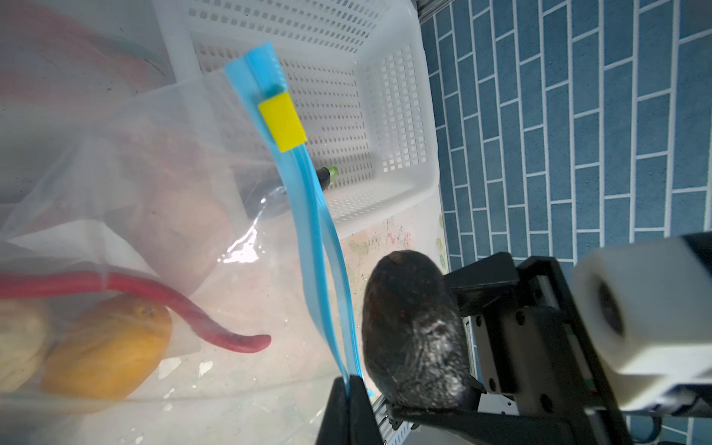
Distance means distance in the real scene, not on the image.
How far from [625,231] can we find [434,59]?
1.789ft

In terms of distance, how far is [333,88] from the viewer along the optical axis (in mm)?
394

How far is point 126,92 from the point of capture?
228 millimetres

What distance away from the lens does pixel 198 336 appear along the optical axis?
26.8 centimetres

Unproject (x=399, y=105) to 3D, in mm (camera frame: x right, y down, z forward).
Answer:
(86, -208, 404)

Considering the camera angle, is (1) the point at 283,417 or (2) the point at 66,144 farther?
(1) the point at 283,417

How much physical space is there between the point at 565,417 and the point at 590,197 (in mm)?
588

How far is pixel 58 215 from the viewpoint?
19.6 cm

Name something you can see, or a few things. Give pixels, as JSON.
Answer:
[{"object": "light blue zipper", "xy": [308, 193]}]

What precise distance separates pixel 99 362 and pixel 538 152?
76.0 cm

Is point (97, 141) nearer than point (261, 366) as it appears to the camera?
Yes

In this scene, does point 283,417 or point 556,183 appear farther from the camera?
point 556,183

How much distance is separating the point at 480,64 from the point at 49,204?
74.9cm

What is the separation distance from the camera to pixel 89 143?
212 millimetres

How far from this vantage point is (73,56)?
0.206 meters

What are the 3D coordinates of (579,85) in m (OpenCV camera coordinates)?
(0.443, -0.280, 0.475)

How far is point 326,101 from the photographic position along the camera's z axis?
384mm

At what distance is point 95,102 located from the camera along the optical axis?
215 millimetres
